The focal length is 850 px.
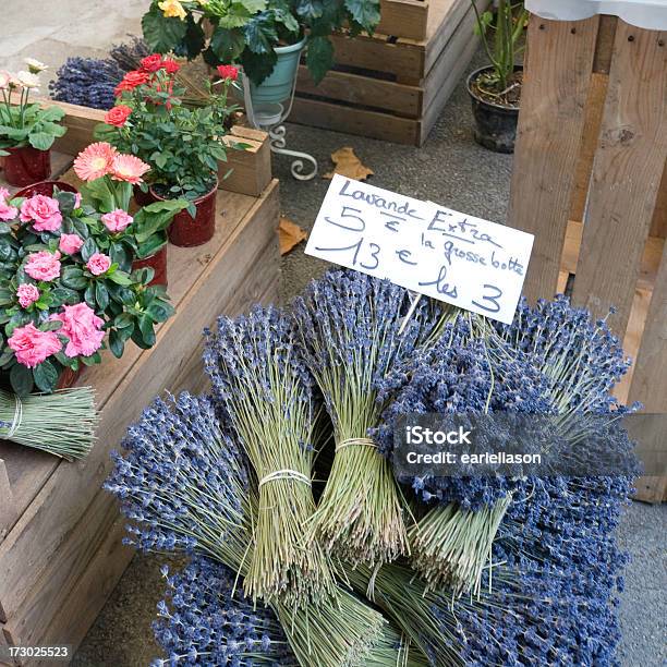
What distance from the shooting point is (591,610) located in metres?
1.23

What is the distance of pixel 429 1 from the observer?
3336 millimetres

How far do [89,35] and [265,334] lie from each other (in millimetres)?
3046

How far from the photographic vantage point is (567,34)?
59.7 inches

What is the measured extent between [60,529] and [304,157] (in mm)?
1999

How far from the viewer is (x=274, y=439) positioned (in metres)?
1.32

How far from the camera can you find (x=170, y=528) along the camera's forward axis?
128 cm

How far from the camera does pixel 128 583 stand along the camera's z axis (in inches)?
78.0

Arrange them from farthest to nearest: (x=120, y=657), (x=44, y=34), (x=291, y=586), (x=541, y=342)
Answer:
(x=44, y=34) → (x=120, y=657) → (x=541, y=342) → (x=291, y=586)

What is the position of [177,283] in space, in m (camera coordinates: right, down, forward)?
(-0.35, -0.11, 1.93)

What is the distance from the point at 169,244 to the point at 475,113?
177 cm

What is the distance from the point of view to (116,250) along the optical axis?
159 cm

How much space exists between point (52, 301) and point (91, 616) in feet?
2.53

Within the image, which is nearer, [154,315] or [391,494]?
[391,494]

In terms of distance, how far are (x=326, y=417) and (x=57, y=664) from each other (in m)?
0.81

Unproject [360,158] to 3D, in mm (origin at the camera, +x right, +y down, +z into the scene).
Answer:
(105, -687, 3352)

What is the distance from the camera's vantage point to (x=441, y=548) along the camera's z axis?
1.16 meters

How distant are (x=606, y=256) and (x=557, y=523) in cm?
69

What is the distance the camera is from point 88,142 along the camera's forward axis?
2.20 meters

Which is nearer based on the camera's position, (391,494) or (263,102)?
(391,494)

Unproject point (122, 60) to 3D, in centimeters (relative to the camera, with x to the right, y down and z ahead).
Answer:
(-70, -90, 282)

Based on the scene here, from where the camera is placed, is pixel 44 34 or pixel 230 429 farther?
pixel 44 34

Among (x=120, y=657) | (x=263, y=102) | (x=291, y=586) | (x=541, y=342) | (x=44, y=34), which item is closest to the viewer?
(x=291, y=586)
